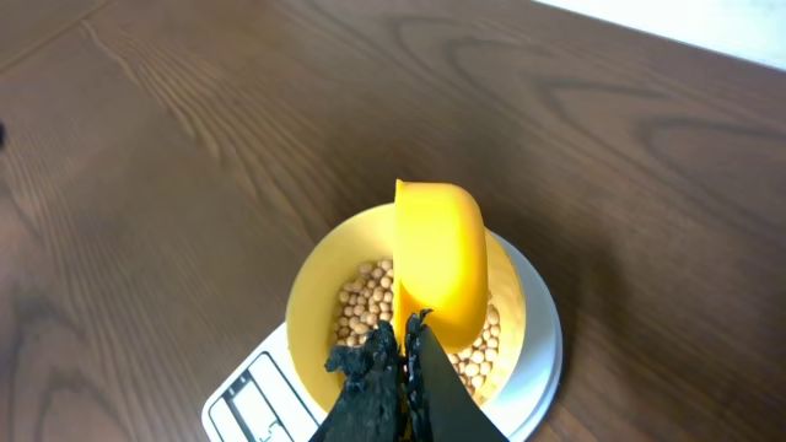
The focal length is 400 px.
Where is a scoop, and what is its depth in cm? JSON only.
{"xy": [440, 280], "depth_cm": 11.8}
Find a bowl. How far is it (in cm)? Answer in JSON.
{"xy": [359, 241], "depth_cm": 23.7}
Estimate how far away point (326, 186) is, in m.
0.355
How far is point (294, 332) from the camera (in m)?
0.206
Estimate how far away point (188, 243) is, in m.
0.357
